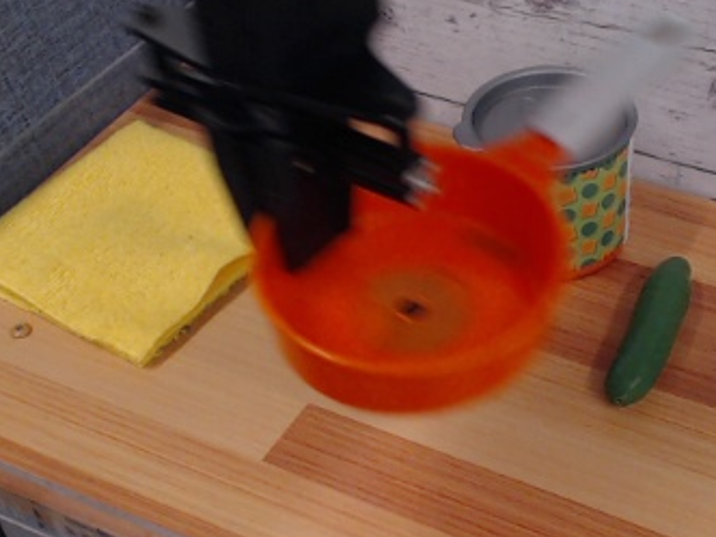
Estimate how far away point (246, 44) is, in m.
0.341
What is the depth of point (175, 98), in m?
0.390
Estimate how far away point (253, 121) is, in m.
0.373
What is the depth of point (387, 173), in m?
0.349
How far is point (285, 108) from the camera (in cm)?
37.3
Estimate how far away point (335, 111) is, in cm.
34.1
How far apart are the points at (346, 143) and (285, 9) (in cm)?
3.9
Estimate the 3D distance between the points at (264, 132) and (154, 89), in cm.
4.6
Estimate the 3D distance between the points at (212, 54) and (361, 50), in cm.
4.0
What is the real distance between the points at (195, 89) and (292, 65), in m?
0.051
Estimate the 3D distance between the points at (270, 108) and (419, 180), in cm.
5.5
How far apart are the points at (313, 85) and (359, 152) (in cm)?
2.1
